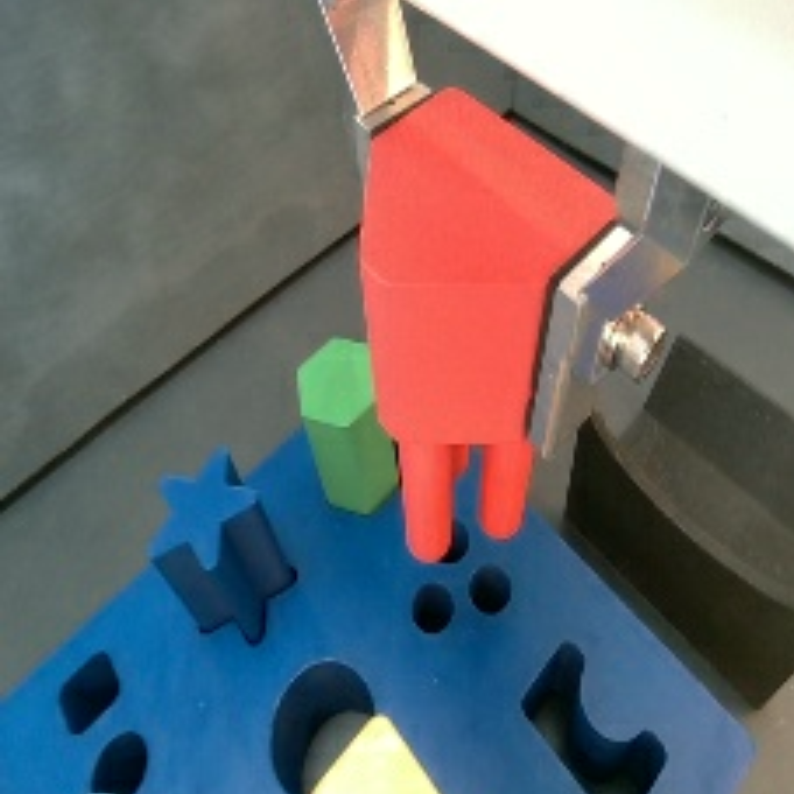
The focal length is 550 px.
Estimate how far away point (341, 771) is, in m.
0.116
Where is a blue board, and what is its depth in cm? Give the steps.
Pixel: (575, 750)
Edges: (47, 662), (676, 662)
Span in the image = 676 - 47 = 629 px
Actual span ≈ 27.2 cm
Depth = focal length * actual span / span in the image = 550 * 27.2 / 629 = 23.8 cm
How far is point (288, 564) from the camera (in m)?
0.248
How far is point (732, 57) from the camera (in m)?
0.062
